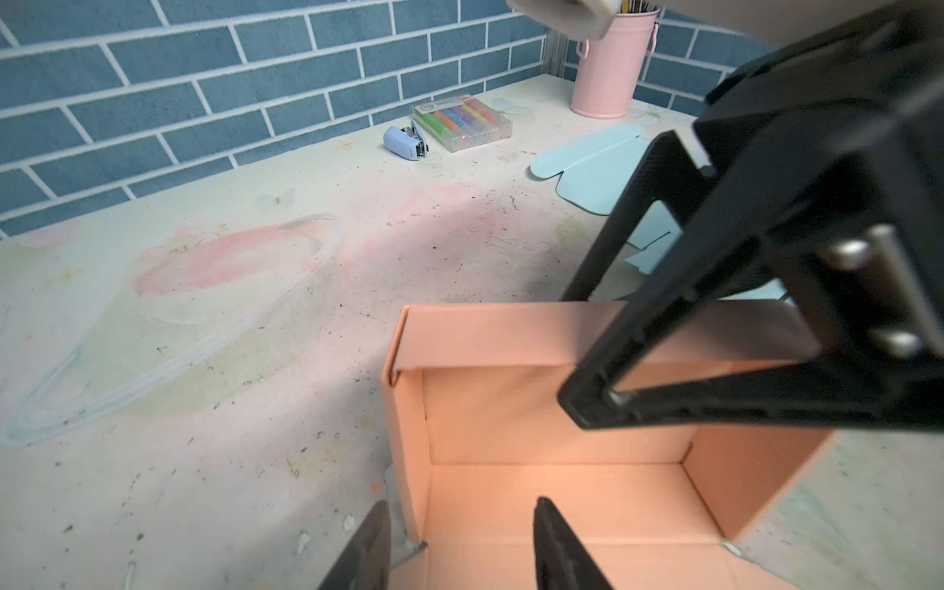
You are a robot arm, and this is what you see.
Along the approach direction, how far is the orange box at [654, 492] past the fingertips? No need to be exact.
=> Approx. 5 cm.
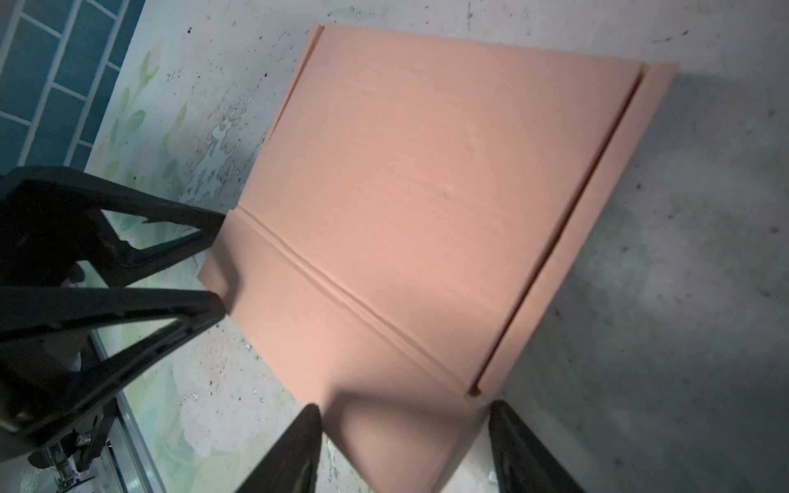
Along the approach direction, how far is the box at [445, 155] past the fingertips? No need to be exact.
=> Approx. 4 cm.
